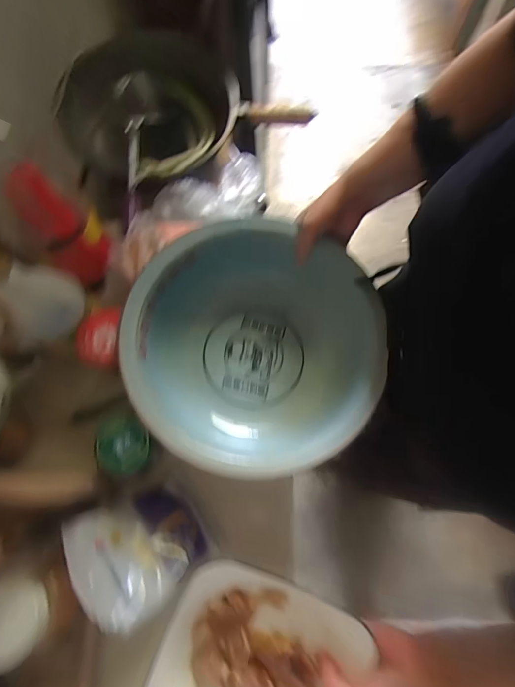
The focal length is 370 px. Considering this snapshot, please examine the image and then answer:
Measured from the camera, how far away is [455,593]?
991 mm

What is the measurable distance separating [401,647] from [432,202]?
37.6 centimetres

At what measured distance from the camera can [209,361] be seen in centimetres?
50.8

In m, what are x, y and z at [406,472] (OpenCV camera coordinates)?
(0.169, 0.145, 0.424)

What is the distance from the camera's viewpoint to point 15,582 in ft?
1.207

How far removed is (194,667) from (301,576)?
2.625 ft

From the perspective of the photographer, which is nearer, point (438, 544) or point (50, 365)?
point (50, 365)

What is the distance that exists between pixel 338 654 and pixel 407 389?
0.256m

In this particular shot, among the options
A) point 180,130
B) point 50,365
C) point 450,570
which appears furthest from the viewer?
point 450,570

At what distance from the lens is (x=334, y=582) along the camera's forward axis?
1.031 meters

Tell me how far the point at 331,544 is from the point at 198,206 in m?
0.956

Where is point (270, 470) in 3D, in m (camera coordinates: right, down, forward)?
(0.014, 0.135, 0.401)

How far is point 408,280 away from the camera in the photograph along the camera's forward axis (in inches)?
14.83

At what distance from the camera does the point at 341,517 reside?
1072 millimetres

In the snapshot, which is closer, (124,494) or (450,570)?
(124,494)

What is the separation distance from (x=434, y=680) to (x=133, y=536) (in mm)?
312

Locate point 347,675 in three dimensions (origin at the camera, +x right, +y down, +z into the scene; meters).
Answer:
(0.074, 0.272, 0.310)

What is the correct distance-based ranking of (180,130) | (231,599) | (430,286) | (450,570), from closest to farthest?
(231,599) < (430,286) < (180,130) < (450,570)

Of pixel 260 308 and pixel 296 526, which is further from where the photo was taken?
pixel 296 526

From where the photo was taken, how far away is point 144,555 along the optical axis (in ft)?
1.382

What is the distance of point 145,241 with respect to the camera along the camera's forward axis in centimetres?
51.8

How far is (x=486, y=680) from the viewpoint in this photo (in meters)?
0.289

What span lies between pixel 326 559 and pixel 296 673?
0.801 meters
